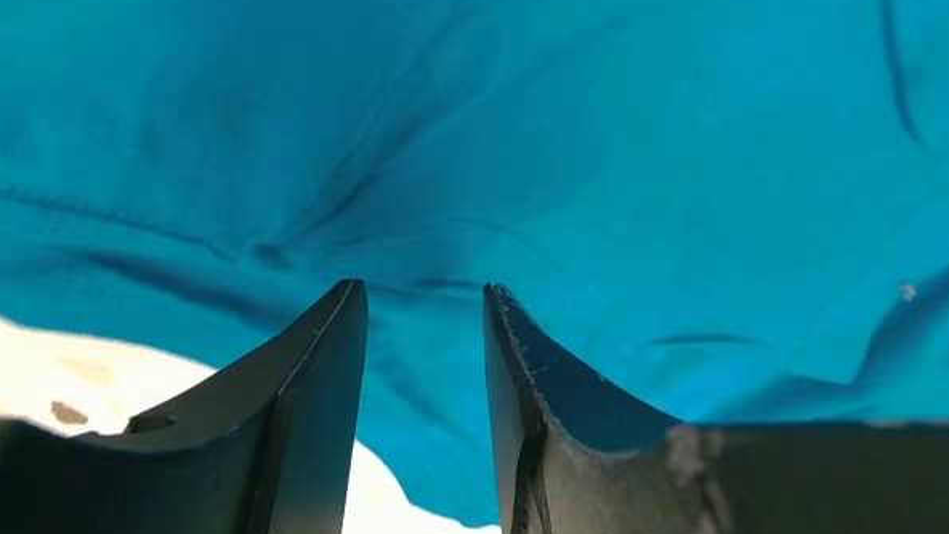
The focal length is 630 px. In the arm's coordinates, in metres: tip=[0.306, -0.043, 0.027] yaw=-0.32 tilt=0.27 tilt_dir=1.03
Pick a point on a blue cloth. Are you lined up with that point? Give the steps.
Blue cloth: pixel (609, 58)
Where the gripper would land: (421, 244)
Gap right in the picture ≈ 0.042 m
Gap up in the picture ≈ 0.050 m
Picture right, in the arm's axes = (cos(yaw), sin(yaw)) = (cos(-0.32), sin(-0.32)) = (0.949, -0.315)
Picture up, in the arm's axes = (-sin(yaw), cos(yaw)) = (0.315, 0.949)
Move = gap right × picture right + gap up × picture up = 0.042 × (0.949, -0.315) + 0.050 × (0.315, 0.949) = (0.056, 0.034) m
New position = tip + move = (0.306, -0.043) + (0.056, 0.034) = (0.362, -0.009) m
Distance to move = √(0.056² + 0.034²) = 0.066 m
Lined up (within 0.02 m)? 0.066 ≥ 0.02, so no
